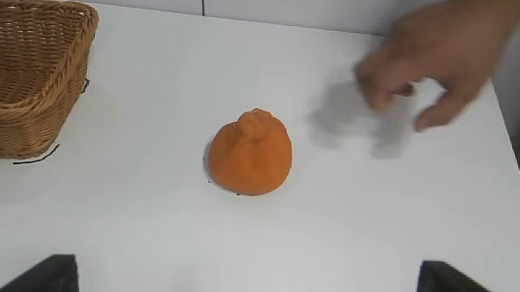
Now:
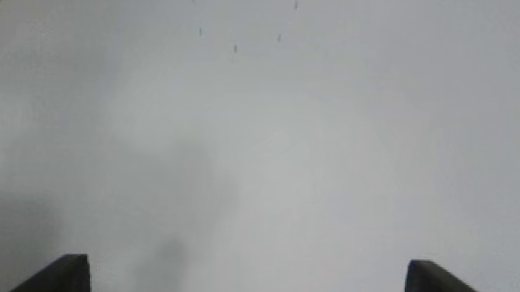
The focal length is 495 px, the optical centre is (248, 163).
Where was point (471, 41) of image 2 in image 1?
[437, 205]
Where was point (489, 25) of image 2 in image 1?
[450, 194]
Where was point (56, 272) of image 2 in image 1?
on the gripper
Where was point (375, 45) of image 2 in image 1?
[357, 207]
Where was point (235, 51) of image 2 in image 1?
[241, 210]
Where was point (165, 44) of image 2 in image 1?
[183, 204]
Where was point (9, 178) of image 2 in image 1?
out of view
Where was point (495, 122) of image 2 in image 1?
[467, 270]
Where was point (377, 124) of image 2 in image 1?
[364, 270]
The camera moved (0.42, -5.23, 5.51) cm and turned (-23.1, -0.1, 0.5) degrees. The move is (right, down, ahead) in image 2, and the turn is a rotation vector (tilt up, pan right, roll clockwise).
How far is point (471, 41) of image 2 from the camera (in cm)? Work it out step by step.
Same point in image 1: (437, 205)
Lens distortion: small
Corrected for the turn = (437, 205) rotated by (23.1, 0.1, -0.5) degrees = (447, -2)
Disparity in y = -2 − 41 = -43 px
Pixels from centre = -2 − 163 = -165 px
Depth = (focal length × move down − pixels from centre × move ahead) ÷ disparity = (495 × (-5.23) − (-165) × 5.51) ÷ (-43) = (-2588.85 − (-909.15)) ÷ (-43) = -1679.7 ÷ (-43) = 39.1 cm
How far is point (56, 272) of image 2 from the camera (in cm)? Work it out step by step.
Same point in image 1: it moves with the camera, so can't triangulate
Estimated depth ≈ 10.5 cm
